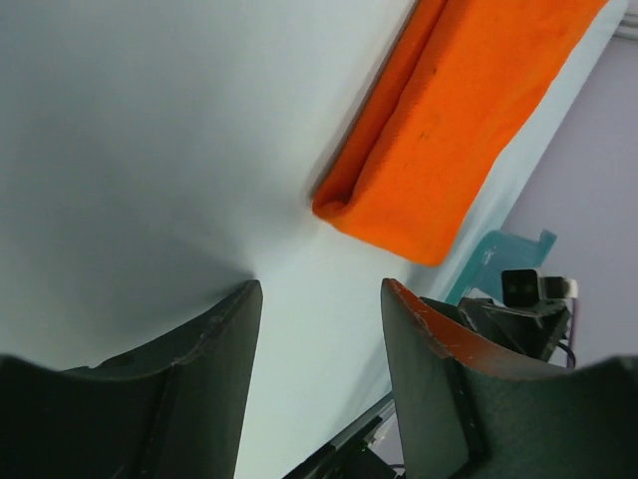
How far is the cloth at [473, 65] beyond where the jaws currently end, along the gripper axis (metres)?
Answer: Roughly 0.106 m.
Which way should the end effector shift to line up with the cloth, left or right?
Answer: Right, I think.
